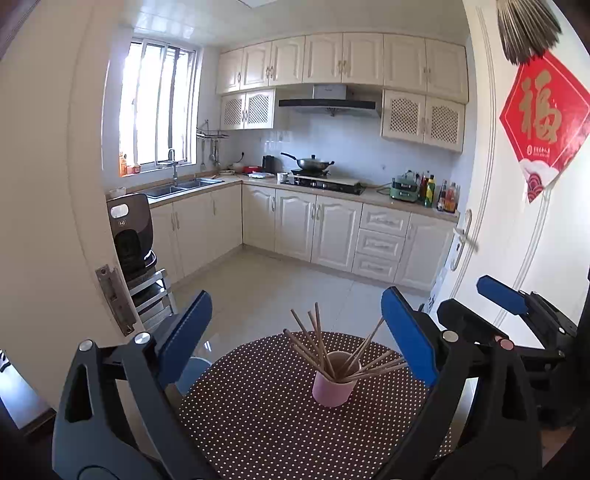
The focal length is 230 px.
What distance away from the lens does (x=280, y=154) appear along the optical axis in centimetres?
249.5

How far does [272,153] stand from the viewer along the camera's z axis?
2.541m

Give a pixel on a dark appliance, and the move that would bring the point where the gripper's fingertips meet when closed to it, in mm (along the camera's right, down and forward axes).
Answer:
[129, 233], offset (-582, -15, 505)

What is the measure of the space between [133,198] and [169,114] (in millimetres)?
1732

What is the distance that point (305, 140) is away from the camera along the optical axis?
2.320 metres

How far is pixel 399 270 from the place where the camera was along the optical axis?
70.08 inches

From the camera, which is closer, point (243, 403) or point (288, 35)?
point (243, 403)

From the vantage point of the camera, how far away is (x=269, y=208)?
215.6 centimetres

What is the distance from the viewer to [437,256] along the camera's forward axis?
1.600 m

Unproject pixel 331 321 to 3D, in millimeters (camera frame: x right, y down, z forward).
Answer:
(246, 661, 1507)

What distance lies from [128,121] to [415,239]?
2.660 meters

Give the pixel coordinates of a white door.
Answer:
(516, 222)

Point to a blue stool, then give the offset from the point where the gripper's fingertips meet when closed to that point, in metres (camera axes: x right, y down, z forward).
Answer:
(192, 371), offset (-0.495, 0.647, 0.705)

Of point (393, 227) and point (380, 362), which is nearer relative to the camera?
point (380, 362)

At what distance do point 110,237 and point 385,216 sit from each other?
1753 millimetres

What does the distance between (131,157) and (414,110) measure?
2504mm

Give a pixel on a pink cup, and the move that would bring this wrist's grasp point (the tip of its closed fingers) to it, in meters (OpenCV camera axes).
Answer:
[335, 384], offset (0.064, 0.230, 0.184)

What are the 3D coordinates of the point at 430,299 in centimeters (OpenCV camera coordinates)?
(85.3, 45.9, 122.9)

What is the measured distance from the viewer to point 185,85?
74.32 inches

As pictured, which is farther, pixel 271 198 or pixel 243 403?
pixel 271 198

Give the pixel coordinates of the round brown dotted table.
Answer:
(258, 425)

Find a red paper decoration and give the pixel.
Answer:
(542, 122)

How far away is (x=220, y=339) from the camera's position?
1256mm
